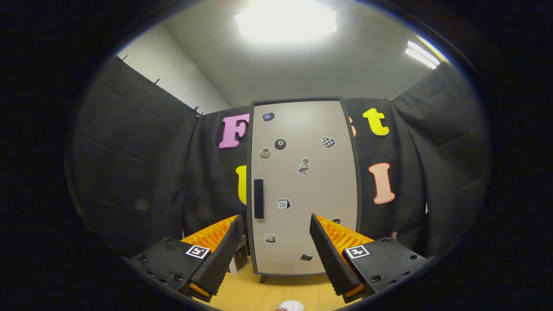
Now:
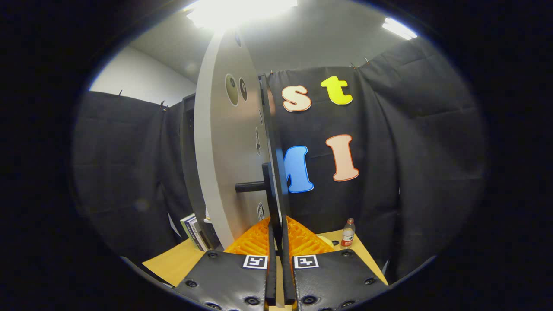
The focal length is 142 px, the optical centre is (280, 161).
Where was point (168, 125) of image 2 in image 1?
[201, 131]
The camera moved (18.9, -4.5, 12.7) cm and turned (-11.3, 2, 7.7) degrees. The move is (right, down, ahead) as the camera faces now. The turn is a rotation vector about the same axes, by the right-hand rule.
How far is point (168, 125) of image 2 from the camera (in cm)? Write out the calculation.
Same point in image 1: (201, 131)
Lens distortion: too large to triangulate
Depth ≈ 90.3 cm
